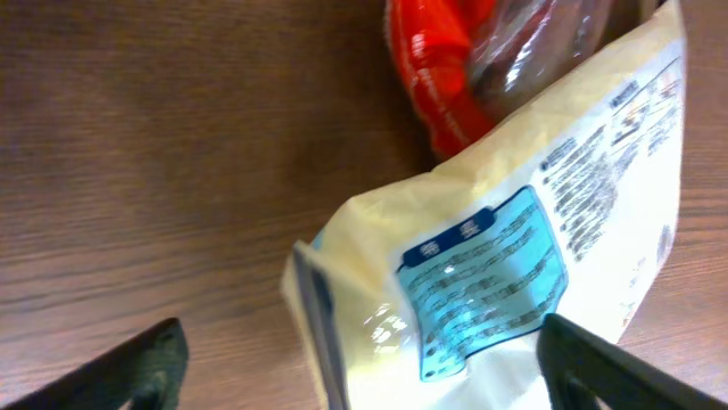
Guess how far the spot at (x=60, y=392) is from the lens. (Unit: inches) Looks like 2.4 in.
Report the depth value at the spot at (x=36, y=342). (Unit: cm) I'd say 12.8 cm.
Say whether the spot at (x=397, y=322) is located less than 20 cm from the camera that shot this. yes
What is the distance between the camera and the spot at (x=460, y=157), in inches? The depth is 4.0 in.
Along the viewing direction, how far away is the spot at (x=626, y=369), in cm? 6.5 cm, roughly.
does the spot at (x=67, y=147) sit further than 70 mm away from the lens yes
